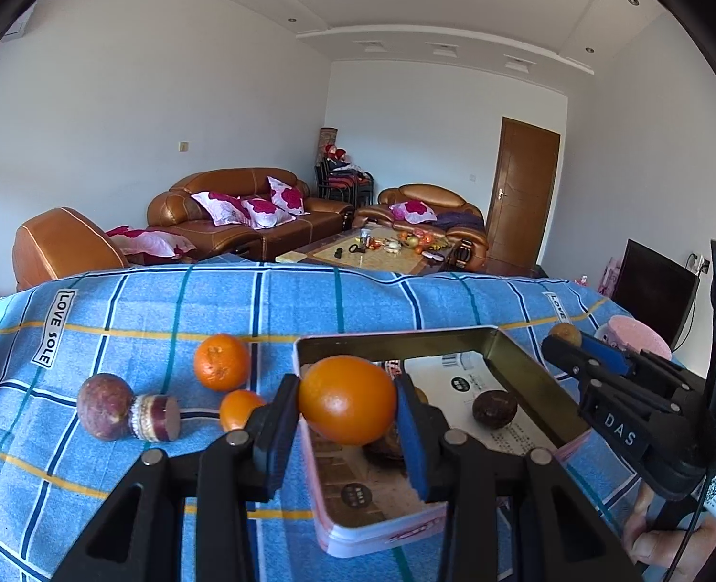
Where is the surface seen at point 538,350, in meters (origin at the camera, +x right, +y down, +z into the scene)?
(0.222, 0.069, 0.304)

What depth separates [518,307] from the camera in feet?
1.077

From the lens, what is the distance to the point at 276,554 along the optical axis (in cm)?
10.1

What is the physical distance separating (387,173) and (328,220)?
1659 mm

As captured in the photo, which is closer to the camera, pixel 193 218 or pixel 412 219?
pixel 193 218

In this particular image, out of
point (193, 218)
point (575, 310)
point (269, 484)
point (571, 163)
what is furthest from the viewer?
point (571, 163)

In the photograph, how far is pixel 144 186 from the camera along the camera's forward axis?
1.794 meters

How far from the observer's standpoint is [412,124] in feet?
12.187

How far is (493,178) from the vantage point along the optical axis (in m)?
3.661

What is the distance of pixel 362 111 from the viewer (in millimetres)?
3845

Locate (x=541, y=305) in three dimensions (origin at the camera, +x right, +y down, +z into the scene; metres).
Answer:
(0.250, 0.016, 0.339)

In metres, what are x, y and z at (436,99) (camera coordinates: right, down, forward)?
(1.159, -2.792, 3.479)

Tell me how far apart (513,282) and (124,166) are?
2.505m

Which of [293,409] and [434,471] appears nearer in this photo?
[434,471]

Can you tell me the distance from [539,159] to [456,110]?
4.594ft

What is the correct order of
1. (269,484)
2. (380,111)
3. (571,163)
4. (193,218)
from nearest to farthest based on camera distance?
(269,484)
(193,218)
(571,163)
(380,111)

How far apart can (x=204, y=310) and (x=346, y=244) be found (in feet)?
5.251

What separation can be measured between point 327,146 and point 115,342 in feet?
13.835

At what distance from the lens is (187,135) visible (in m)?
2.033

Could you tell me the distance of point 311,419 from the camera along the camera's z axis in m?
0.101

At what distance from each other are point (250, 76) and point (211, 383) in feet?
11.353

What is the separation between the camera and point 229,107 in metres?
2.343
